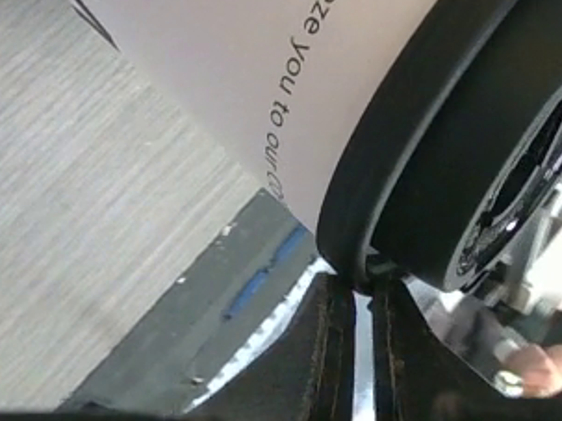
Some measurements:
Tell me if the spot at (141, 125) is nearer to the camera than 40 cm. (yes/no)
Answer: yes
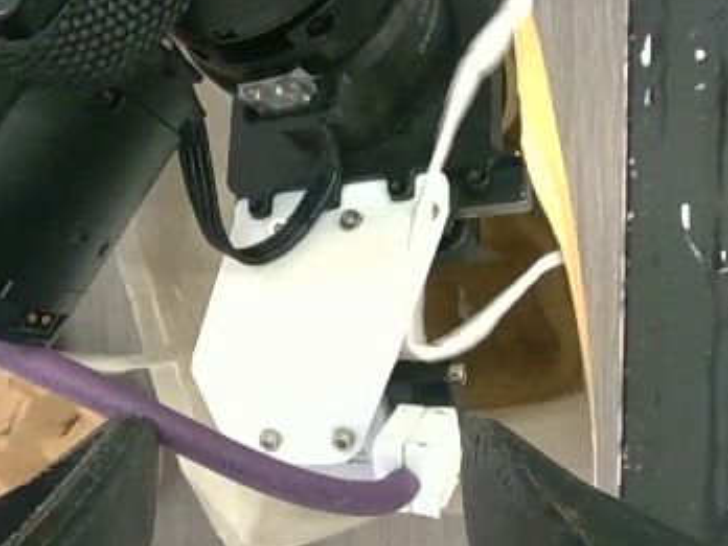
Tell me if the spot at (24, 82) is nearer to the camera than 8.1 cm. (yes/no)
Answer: no
